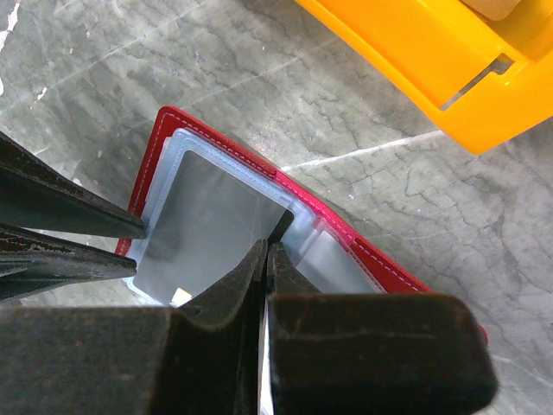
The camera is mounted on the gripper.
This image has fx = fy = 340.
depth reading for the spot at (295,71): 131 mm.
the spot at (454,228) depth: 125 mm.
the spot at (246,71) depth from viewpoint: 138 mm.
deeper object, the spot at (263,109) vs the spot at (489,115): The spot at (263,109).
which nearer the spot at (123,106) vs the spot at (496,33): The spot at (496,33).
